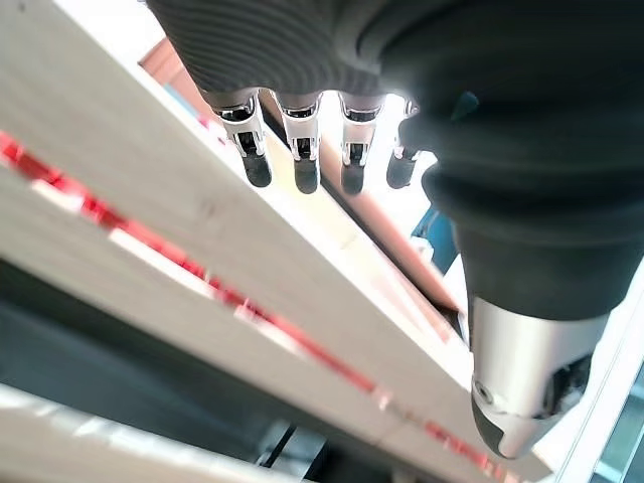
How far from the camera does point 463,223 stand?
0.073 m

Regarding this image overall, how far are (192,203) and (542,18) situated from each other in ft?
0.644

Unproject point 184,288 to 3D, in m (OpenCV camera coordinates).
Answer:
(-0.106, 0.021, 0.231)

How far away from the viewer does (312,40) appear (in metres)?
0.062

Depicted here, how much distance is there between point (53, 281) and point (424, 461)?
508mm

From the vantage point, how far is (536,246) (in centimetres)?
7.1

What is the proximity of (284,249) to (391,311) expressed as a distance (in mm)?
127

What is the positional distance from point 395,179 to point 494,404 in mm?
111

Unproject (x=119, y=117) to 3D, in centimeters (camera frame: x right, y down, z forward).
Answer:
(-11.1, -7.6, 16.7)

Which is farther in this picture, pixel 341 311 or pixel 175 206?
pixel 341 311

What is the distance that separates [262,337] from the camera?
0.273m

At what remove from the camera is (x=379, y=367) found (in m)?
0.328

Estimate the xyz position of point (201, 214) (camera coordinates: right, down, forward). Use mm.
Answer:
(-83, -30, 206)

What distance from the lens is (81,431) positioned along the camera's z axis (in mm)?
211

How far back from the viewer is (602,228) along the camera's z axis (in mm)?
64

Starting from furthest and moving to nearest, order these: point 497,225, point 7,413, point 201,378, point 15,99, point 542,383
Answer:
point 201,378 → point 7,413 → point 15,99 → point 542,383 → point 497,225

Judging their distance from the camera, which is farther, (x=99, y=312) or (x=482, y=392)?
(x=99, y=312)

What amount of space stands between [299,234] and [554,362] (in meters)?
0.166

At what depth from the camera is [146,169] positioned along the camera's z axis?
0.605 ft

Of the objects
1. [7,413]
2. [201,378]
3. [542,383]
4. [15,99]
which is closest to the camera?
[542,383]

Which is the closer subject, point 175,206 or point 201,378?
point 175,206

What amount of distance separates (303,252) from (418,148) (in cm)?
17.3

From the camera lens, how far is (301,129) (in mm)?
138
